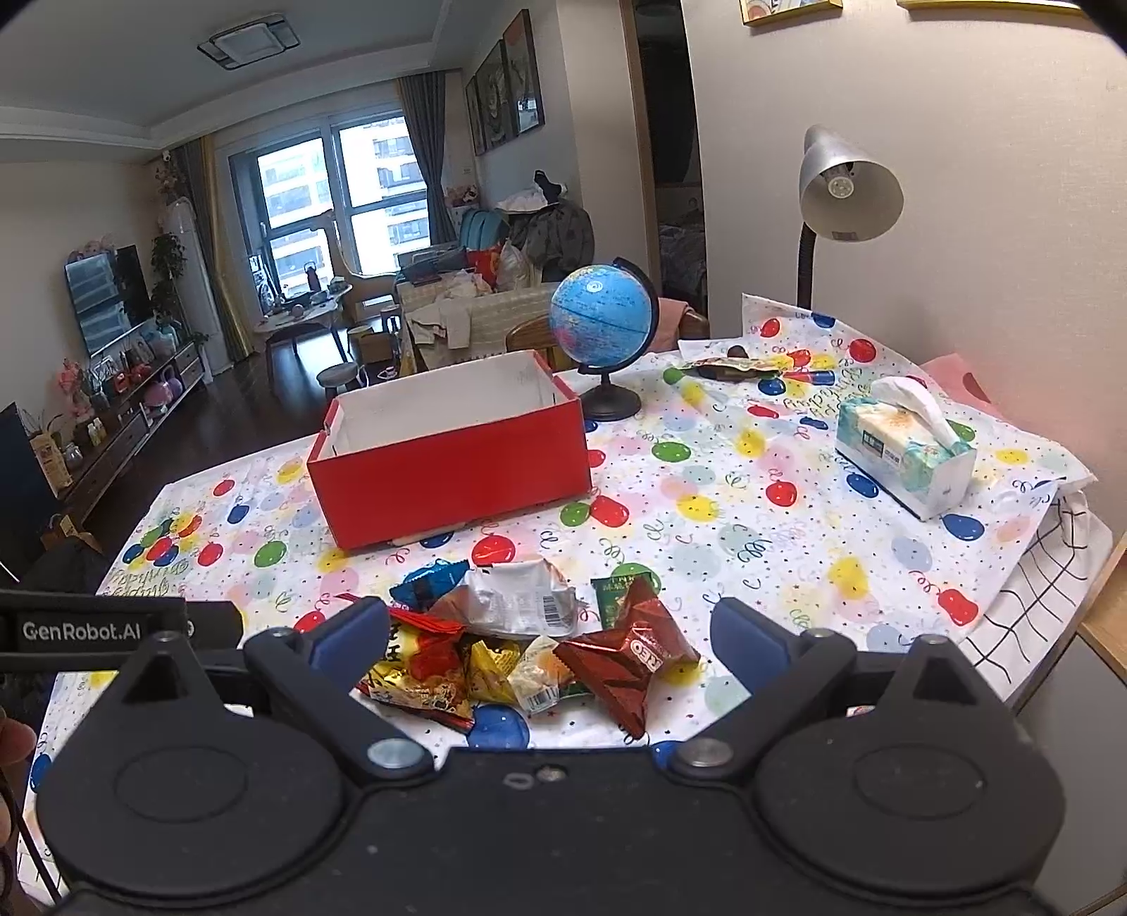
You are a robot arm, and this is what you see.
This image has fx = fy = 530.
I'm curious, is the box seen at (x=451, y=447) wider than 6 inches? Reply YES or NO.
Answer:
YES
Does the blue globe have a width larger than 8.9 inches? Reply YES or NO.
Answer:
NO
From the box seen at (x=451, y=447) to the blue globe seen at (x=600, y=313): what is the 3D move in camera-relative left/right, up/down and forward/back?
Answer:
Right by 6.1 inches, up by 6.9 inches and forward by 5.2 inches
